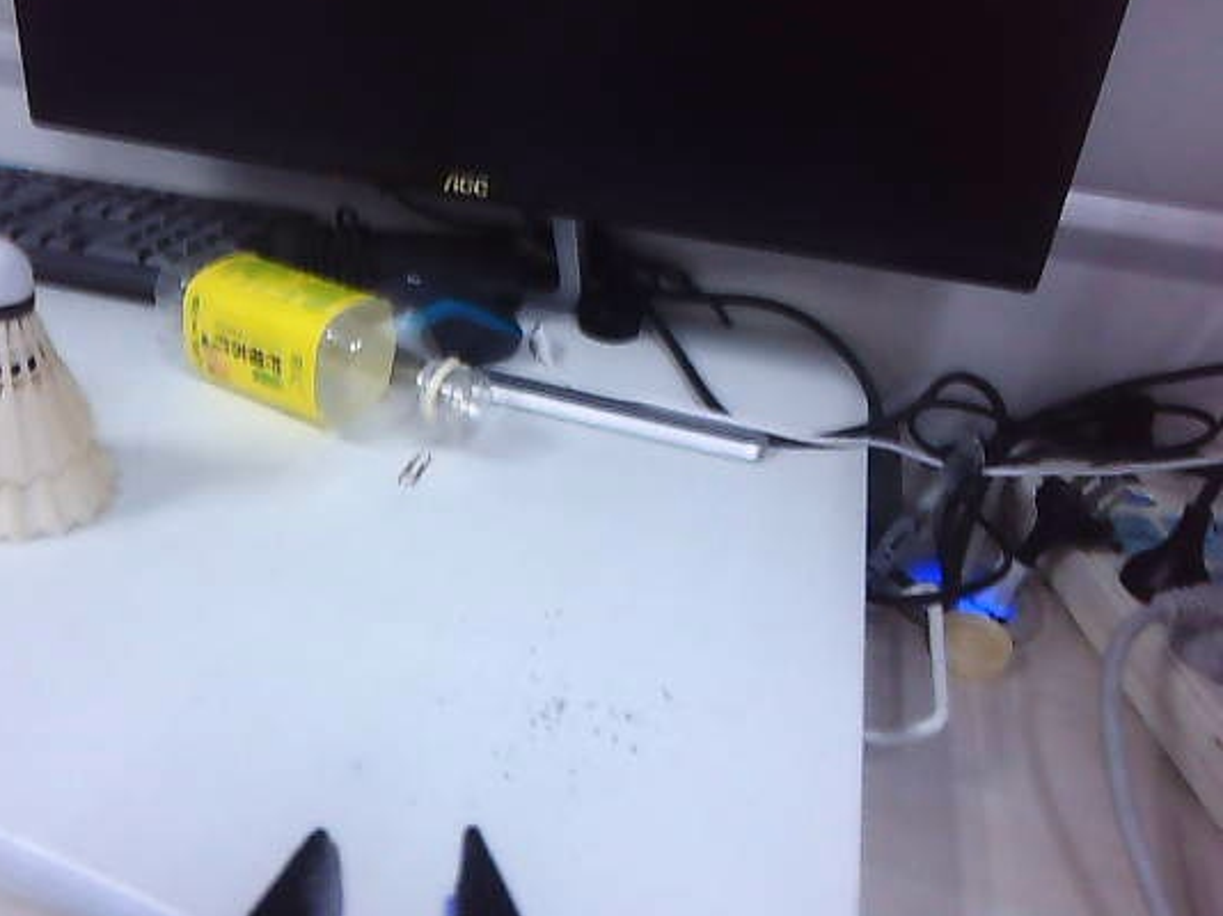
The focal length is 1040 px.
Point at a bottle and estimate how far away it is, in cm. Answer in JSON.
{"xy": [269, 330], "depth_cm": 47.6}
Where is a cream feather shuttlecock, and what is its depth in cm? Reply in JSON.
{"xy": [14, 449], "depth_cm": 39.0}
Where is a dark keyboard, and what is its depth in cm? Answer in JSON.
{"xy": [95, 234], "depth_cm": 61.8}
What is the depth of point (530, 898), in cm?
28.3
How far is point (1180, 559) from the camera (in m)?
0.460
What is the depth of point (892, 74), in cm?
45.8
